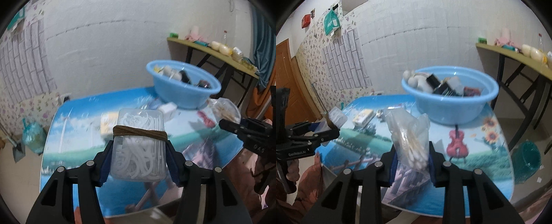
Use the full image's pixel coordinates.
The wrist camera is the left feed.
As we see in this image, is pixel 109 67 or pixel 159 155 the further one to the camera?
pixel 109 67

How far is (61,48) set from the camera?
0.446 metres

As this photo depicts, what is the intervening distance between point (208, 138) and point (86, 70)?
0.776 meters

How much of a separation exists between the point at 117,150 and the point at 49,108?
969 millimetres

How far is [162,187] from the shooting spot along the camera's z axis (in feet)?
0.482

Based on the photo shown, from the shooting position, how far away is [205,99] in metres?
0.272

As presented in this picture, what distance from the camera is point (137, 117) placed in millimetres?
118

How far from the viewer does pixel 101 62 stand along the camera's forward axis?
63.4 centimetres

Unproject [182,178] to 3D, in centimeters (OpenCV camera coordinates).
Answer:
(3.1, 4.5, 6.1)

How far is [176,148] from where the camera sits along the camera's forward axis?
0.672 ft

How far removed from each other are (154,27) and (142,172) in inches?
32.73

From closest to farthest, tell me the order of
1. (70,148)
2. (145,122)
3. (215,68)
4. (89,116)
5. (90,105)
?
1. (145,122)
2. (70,148)
3. (89,116)
4. (90,105)
5. (215,68)

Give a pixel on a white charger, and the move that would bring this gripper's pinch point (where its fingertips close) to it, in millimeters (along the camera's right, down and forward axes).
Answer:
[168, 108], offset (70, -50, 111)

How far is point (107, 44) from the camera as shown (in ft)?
1.849

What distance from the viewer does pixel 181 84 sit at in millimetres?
217

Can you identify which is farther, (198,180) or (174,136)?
(174,136)

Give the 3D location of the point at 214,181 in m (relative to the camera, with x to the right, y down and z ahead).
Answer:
(0.053, 0.046, 0.048)

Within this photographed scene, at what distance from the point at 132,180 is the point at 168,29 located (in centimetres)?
89.9
